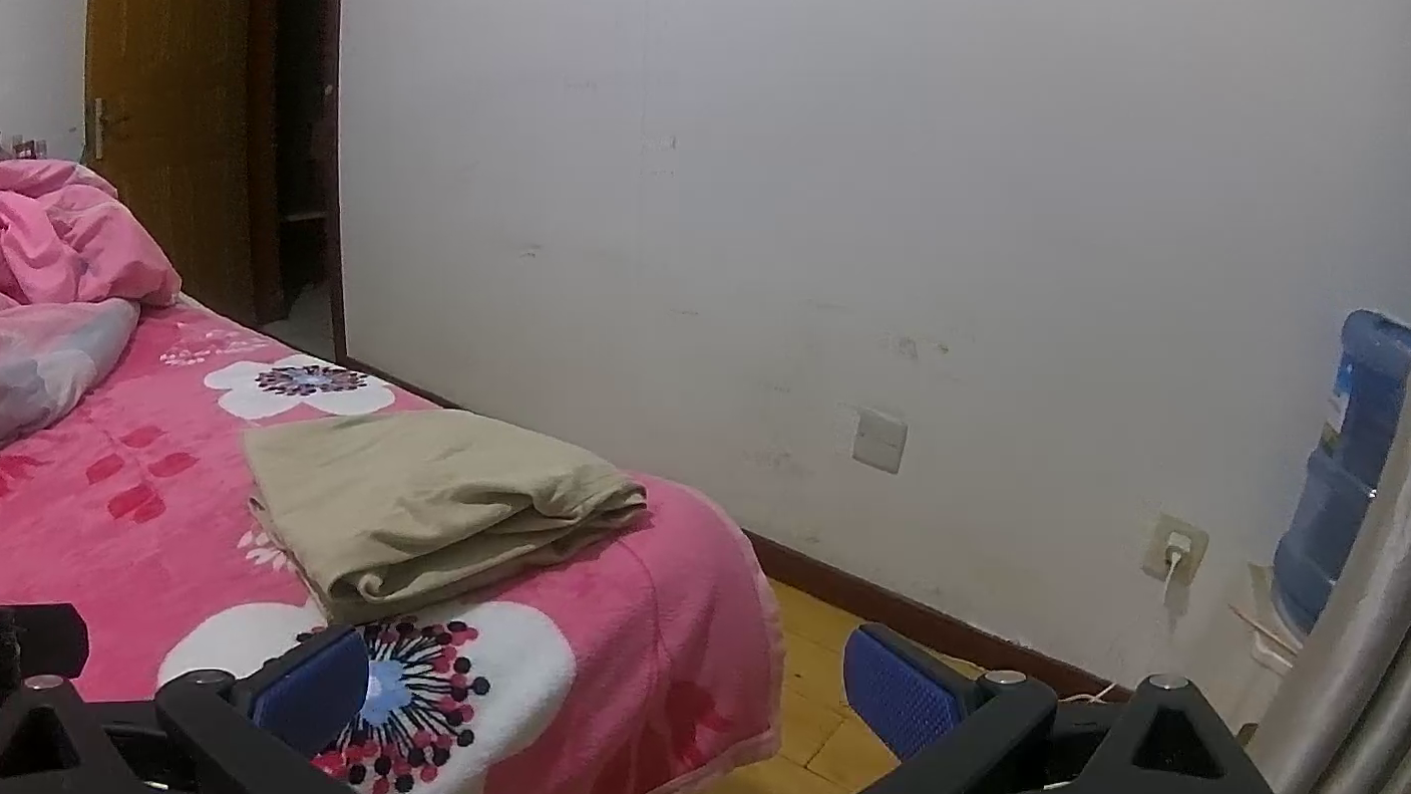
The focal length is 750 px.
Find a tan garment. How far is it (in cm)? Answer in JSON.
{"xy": [400, 514], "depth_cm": 41.5}
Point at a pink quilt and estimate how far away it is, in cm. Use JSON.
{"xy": [590, 691], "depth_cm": 41.9}
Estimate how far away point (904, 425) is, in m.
1.11
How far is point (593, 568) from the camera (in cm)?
46.6
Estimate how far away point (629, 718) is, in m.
0.44
